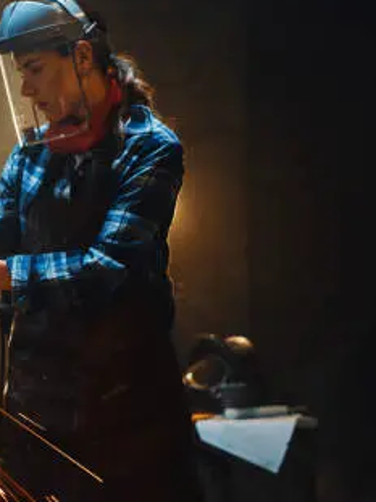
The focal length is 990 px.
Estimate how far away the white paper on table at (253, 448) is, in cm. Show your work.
Edges: (195, 428), (296, 426)
True size ≈ 29.2 cm
Apparent size = sqrt((296 - 195)^2 + (428 - 426)^2) = 101 px
Distance from the camera = focal length * true size / apparent size = 990 * 29.2 / 101 = 286.2 cm
